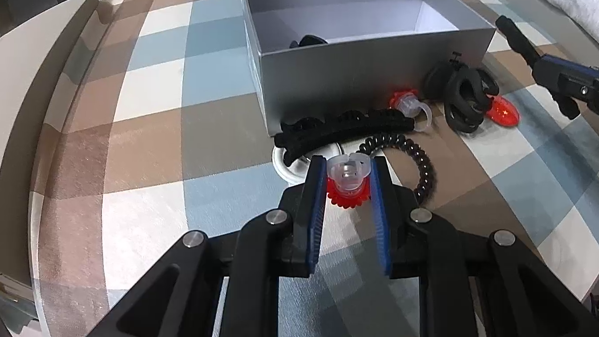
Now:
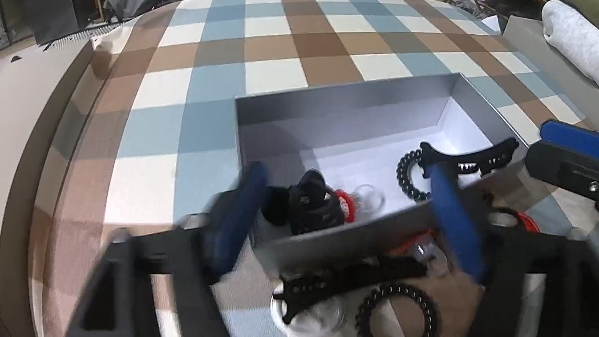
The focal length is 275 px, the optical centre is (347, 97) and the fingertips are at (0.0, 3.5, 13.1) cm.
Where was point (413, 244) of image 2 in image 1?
[399, 100]
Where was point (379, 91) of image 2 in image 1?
out of view
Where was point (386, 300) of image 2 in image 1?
[380, 151]
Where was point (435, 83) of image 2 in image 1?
out of view
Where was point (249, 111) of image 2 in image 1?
[257, 0]
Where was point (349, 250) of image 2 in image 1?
[343, 90]
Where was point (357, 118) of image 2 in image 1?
[345, 13]
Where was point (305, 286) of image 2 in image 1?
[302, 126]
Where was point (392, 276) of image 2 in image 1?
[383, 125]
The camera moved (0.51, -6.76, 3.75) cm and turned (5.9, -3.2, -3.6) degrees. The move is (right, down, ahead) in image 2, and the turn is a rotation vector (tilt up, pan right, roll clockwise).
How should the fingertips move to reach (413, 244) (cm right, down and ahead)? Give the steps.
Same point in image 1: (399, 100)
Lens distortion: too large to triangulate
Depth by eye ≈ 14.9 cm
Right of the camera ≈ 4.1 cm
Down from the camera ≈ 9.1 cm
From the fingertips = (right, down, depth) - fingertips = (4.1, 9.1, 14.9) - (0.0, 3.5, 13.1) = (4.1, 5.6, 1.8) cm
Is that point where the fingertips would close? no
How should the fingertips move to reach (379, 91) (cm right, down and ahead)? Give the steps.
Same point in image 1: out of view, so can't triangulate
Depth by eye ≈ 20.0 cm
Right of the camera = (x - centre x) × depth / focal length = (379 - 347) × 20.0 / 275 = 2.3 cm
Down from the camera = (y - centre y) × depth / focal length = (91 - 97) × 20.0 / 275 = -0.4 cm
From the fingertips = (right, down, depth) - fingertips = (2.3, -0.4, 20.0) - (0.0, 3.5, 13.1) = (2.3, -3.9, 6.9) cm
Is that point where the fingertips would close? no
